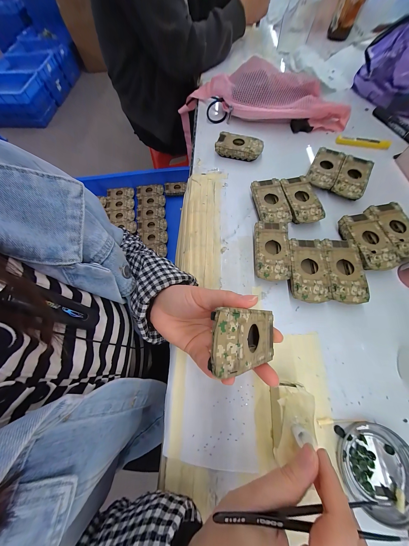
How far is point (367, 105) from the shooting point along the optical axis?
43.4cm

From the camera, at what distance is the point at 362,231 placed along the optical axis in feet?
0.897

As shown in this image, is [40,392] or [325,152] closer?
[40,392]

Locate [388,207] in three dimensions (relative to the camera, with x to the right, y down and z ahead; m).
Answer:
(0.302, -0.107, 0.285)

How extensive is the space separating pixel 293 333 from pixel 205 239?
0.196 metres

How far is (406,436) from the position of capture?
0.197m

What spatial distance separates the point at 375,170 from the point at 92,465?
670 millimetres

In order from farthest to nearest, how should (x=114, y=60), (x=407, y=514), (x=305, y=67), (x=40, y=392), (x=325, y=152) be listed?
(x=114, y=60), (x=305, y=67), (x=325, y=152), (x=407, y=514), (x=40, y=392)

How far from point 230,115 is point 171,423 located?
24.20 inches

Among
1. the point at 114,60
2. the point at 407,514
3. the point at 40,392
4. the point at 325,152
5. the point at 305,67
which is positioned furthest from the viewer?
the point at 114,60

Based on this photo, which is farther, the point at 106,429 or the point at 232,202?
the point at 232,202

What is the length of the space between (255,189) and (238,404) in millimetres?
331

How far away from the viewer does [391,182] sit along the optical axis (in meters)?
0.381

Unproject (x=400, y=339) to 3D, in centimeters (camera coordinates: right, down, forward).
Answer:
(27.0, 9.1, 24.0)

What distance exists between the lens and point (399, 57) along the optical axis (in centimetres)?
37.0

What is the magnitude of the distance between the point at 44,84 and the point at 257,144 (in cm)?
267.9

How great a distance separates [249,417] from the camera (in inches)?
8.25

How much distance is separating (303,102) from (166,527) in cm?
67.8

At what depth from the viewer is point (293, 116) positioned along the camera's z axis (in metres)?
0.382

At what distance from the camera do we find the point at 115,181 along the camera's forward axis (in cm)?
63.8

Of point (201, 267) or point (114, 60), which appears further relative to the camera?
point (114, 60)

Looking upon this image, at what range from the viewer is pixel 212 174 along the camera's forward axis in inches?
14.37

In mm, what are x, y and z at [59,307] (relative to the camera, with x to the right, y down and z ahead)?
(-122, 28, 146)
